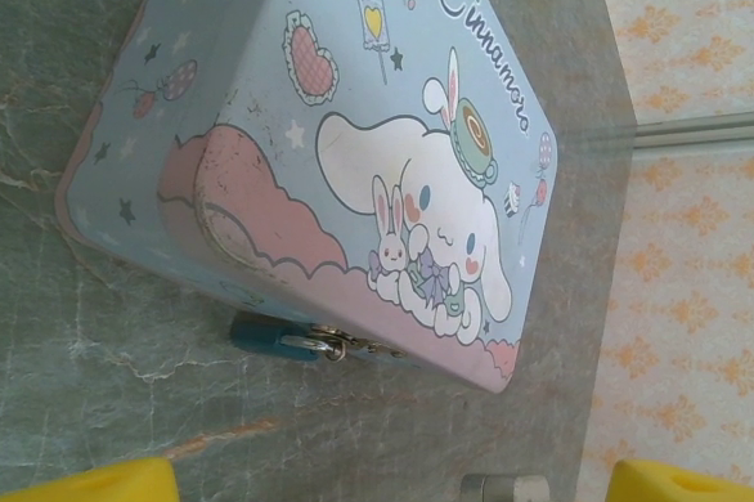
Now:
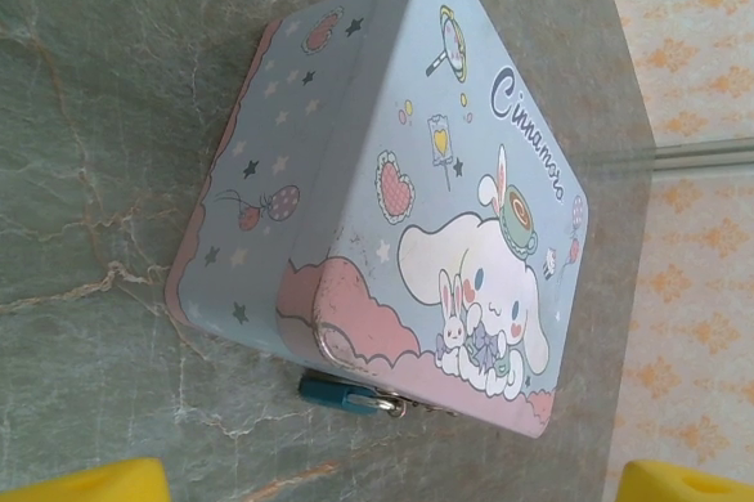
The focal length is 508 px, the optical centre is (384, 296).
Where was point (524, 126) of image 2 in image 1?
[481, 35]
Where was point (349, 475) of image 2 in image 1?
[293, 435]
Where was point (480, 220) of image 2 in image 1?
[426, 129]
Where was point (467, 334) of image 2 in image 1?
[410, 258]
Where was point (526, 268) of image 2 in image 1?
[484, 198]
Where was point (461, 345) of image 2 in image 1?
[402, 270]
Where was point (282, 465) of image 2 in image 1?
[210, 417]
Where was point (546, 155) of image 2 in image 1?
[507, 76]
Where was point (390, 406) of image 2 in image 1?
[327, 347]
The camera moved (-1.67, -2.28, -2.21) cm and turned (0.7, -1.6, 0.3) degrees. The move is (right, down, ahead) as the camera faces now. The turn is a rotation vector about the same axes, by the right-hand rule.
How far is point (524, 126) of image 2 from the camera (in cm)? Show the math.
In image 1: (481, 35)
Lens distortion: small
Corrected for the turn = (481, 35) rotated by (-0.7, 1.6, -0.3) degrees = (494, 41)
Parallax in y = 41 - 126 = -85 px
Pixels from centre = 41 - 296 = -255 px
Depth = (focal length * move down - pixels from centre * move ahead) / parallax = (508 * (-2.28) - (-255) * (-2.21)) / (-85) = (-1158.24 - 563.55) / (-85) = -1721.79 / (-85) = 20.3 cm
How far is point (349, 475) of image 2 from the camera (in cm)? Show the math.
In image 1: (293, 435)
Lens distortion: small
Corrected for the turn = (293, 435) rotated by (-0.7, 1.6, -0.3) degrees = (308, 441)
Parallax in x = 308 - 349 = -41 px
Pixels from centre = 308 - 384 = -76 px
Depth = (focal length * move right - pixels from centre * move ahead) / parallax = (508 * (-1.67) - (-76) * (-2.21)) / (-41) = (-848.36 - 167.96) / (-41) = -1016.32 / (-41) = 24.8 cm
